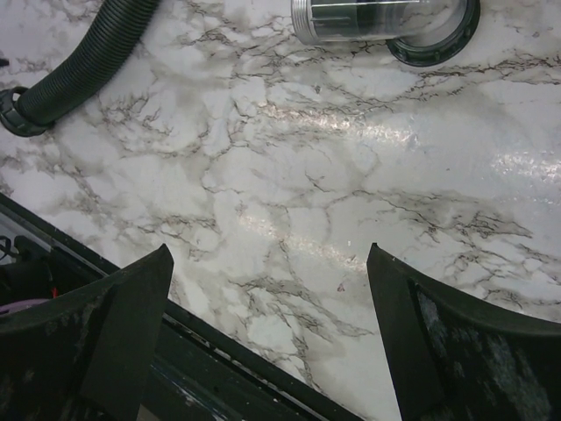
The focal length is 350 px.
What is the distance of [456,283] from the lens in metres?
0.272

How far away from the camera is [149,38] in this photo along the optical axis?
0.408 meters

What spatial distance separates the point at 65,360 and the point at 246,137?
30.0cm

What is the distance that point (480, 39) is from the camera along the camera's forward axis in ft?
0.832

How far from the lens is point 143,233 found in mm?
434

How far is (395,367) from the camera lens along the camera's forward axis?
0.373 ft

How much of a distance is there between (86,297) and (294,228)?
0.253 metres

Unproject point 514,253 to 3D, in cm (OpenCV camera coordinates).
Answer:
(17.2, 3.0, 25.2)

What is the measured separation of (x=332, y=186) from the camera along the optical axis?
31.5 cm

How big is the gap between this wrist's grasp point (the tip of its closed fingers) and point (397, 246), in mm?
176

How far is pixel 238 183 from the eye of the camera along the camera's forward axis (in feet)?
1.188

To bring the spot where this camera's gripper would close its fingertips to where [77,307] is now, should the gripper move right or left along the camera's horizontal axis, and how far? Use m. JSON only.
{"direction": "left", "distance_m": 0.045}

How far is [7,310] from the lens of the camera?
447 millimetres

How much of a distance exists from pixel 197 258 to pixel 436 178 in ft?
0.868

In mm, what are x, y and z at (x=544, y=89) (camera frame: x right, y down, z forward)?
(183, -86, 238)

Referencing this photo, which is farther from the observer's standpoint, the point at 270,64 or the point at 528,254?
the point at 270,64

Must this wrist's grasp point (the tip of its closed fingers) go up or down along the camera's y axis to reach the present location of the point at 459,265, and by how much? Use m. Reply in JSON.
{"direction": "down", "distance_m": 0.022}

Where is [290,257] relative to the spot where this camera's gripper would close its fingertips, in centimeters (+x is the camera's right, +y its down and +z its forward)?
(1.4, 2.5, 19.1)

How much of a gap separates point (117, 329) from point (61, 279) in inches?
19.89

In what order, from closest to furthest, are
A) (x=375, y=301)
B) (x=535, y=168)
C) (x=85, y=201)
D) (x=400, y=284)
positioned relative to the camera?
1. (x=400, y=284)
2. (x=375, y=301)
3. (x=535, y=168)
4. (x=85, y=201)

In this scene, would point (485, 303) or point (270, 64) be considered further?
point (270, 64)

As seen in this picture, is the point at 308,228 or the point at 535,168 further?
the point at 308,228

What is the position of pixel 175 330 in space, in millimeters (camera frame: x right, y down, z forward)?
(-132, 146, 424)

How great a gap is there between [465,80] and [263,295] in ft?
0.866

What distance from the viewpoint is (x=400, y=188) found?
28.8cm

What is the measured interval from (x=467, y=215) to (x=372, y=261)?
0.539 ft

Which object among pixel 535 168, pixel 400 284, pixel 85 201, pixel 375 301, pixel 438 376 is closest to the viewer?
pixel 438 376
